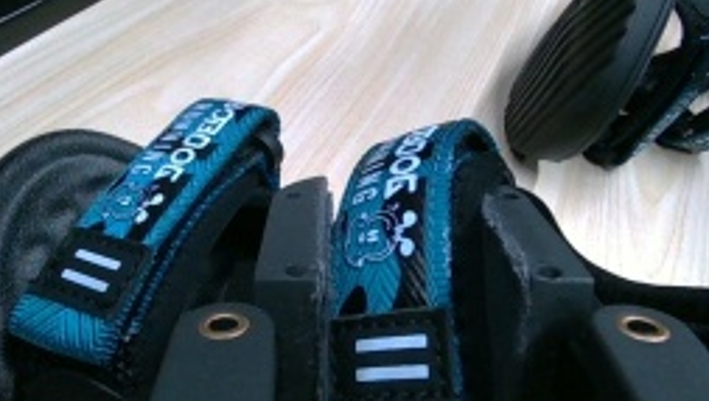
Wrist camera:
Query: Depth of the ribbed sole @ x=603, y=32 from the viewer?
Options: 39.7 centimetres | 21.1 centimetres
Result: 21.1 centimetres
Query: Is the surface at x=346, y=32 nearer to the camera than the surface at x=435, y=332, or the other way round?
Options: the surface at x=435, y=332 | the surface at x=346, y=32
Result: the surface at x=435, y=332
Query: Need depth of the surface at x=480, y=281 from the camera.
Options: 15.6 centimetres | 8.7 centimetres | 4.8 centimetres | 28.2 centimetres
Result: 8.7 centimetres
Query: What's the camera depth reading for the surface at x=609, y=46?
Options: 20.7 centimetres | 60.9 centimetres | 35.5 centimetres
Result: 20.7 centimetres
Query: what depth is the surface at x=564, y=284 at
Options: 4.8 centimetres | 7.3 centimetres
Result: 7.3 centimetres
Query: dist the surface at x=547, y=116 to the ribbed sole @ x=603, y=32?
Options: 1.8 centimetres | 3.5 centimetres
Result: 3.5 centimetres
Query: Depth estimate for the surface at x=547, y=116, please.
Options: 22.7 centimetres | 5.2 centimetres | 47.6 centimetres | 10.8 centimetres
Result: 22.7 centimetres
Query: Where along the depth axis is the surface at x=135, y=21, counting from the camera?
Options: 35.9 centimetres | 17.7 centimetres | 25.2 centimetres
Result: 25.2 centimetres
